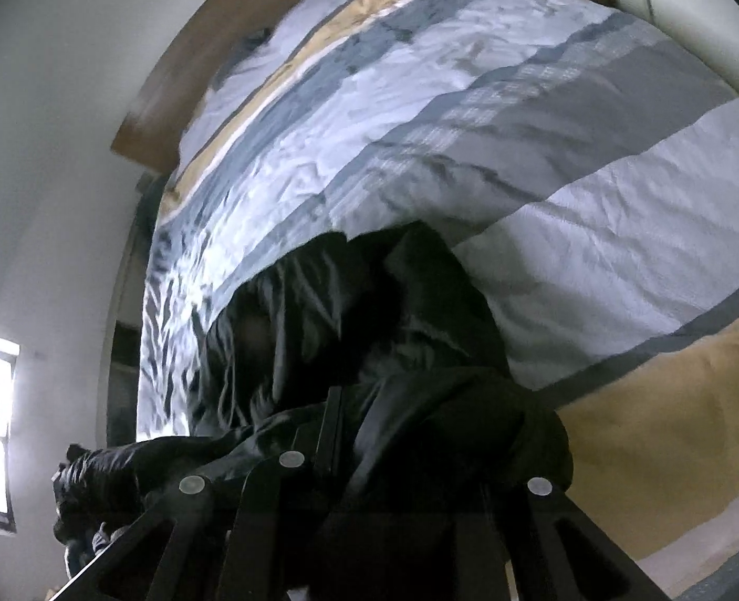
1. Which is closer to where the photo was taken from, the surface at (152, 107) or the surface at (98, 203)?
surface at (152, 107)
2. is the surface at (282, 368) further away than 20 centimetres from cam
Answer yes or no.
Yes.
3. How far does the surface at (595, 133) lie from the point of view of this shot? In centimeters, please. Number only.
27.4
